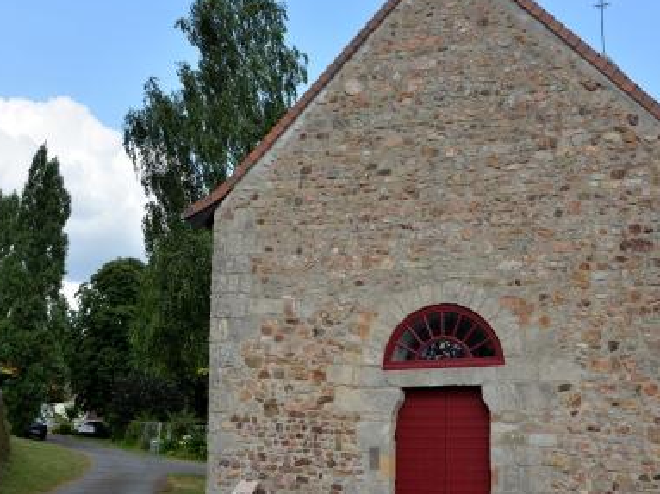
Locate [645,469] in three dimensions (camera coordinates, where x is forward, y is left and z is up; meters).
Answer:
(11.81, -3.84, -2.71)

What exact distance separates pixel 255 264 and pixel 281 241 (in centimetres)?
51

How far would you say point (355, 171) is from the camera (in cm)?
1424

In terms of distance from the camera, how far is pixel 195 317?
2450 cm

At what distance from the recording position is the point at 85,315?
52495mm

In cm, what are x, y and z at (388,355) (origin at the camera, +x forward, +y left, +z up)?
(1356, -81, -149)

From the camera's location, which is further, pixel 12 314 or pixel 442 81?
pixel 12 314

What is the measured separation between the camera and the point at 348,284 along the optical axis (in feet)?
45.7

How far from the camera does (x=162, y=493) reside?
2063cm

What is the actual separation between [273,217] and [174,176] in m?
11.8

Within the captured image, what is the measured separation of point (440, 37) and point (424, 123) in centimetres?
126

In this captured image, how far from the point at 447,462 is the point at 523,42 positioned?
5.82 m

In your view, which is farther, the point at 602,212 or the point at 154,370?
the point at 154,370

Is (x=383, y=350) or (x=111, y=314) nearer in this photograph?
(x=383, y=350)

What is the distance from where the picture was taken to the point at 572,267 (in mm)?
12648

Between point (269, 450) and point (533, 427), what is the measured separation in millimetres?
3742

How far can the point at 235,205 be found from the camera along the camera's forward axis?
14.9 metres

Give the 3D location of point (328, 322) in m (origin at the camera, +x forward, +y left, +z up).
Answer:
(13.90, 0.02, -1.06)

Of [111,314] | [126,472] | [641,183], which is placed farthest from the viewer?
[111,314]

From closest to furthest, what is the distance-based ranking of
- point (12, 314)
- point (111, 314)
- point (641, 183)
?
point (641, 183), point (12, 314), point (111, 314)

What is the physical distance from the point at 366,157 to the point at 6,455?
12.3m

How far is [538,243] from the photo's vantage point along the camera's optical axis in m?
12.9

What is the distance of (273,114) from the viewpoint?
25605mm
